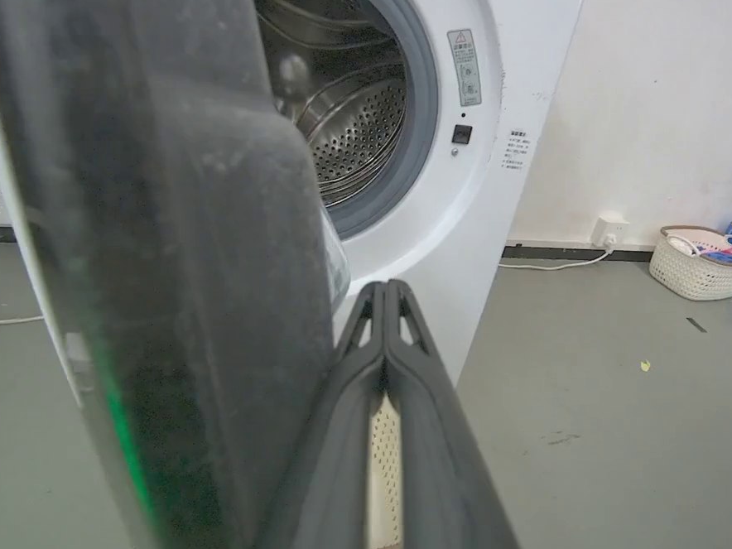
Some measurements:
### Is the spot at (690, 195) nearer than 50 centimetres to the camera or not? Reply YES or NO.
NO.

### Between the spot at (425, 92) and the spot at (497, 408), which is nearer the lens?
The spot at (425, 92).

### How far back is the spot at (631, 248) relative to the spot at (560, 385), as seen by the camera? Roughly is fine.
Around 46 centimetres.

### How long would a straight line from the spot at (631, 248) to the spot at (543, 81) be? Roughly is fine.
Around 107 centimetres.

